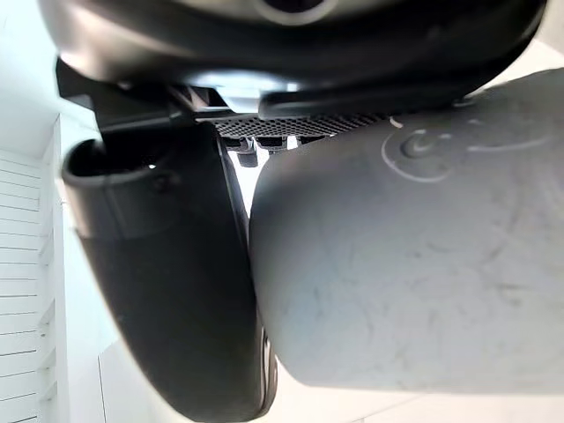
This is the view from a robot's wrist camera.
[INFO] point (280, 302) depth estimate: 6.7cm
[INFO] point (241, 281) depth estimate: 6.6cm
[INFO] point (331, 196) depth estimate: 6.1cm
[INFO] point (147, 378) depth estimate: 7.1cm
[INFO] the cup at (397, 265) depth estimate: 5.6cm
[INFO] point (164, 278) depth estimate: 5.7cm
